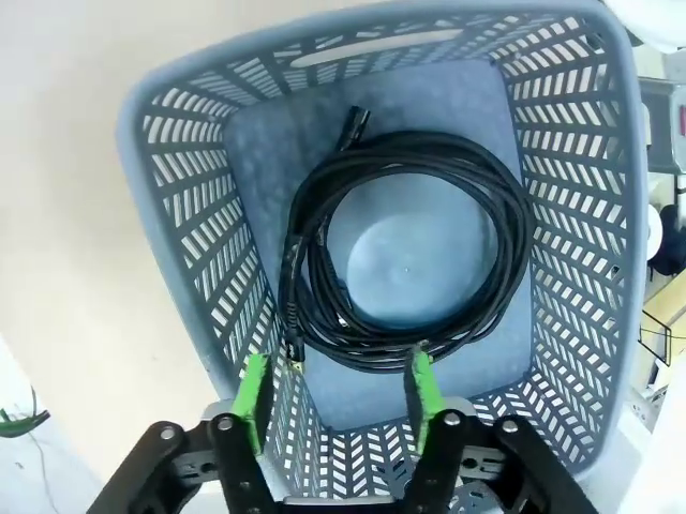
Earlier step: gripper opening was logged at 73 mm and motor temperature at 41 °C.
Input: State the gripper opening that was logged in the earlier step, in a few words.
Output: 73 mm
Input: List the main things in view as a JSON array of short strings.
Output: ["plastic basket", "coiled cable", "gripper fingers"]
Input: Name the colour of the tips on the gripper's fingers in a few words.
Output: Bright green
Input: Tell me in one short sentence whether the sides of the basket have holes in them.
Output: Yes, the sides of the basket are full of slotted holes.
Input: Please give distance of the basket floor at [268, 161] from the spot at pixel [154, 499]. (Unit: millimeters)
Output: 214
